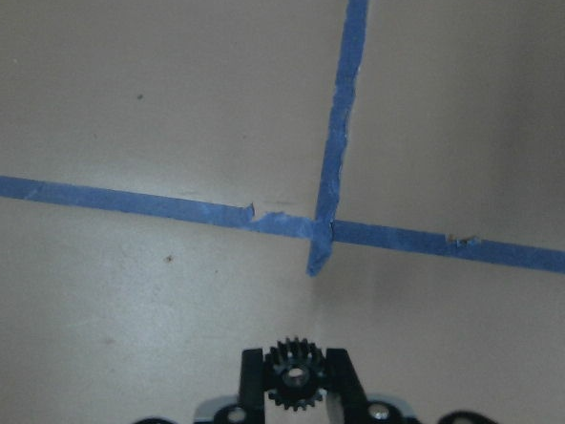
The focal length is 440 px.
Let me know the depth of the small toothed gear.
5.7 inches

